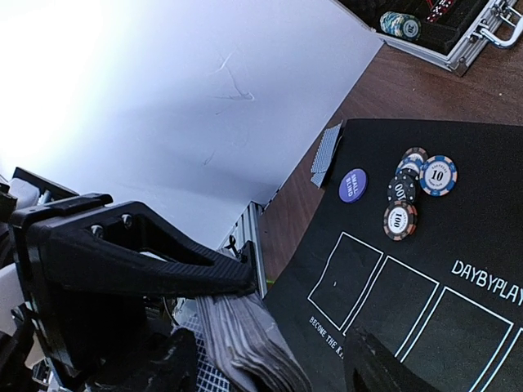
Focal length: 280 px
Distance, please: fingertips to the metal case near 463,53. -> 32.5 cm
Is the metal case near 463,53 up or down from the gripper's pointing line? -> up
